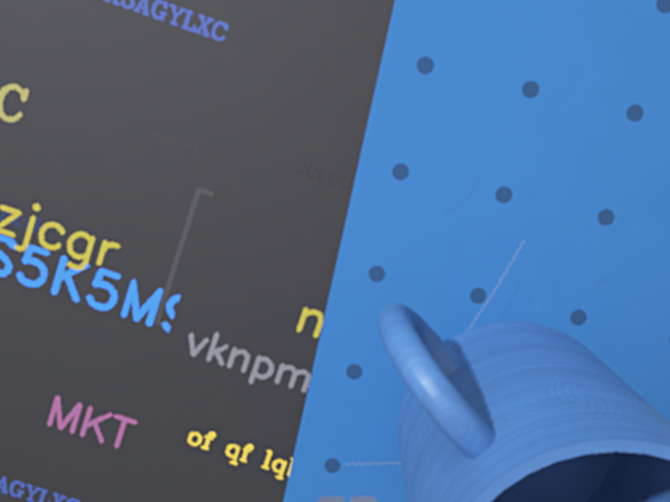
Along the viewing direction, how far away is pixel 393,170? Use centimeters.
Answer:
approx. 25.6 centimeters
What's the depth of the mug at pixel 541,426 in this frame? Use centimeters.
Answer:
approx. 17.6 centimeters
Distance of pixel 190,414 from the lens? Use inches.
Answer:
approx. 10.7 inches
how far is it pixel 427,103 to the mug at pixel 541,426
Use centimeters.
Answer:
approx. 12.4 centimeters
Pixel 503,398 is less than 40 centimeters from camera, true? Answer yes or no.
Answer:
yes
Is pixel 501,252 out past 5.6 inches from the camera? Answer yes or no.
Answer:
yes
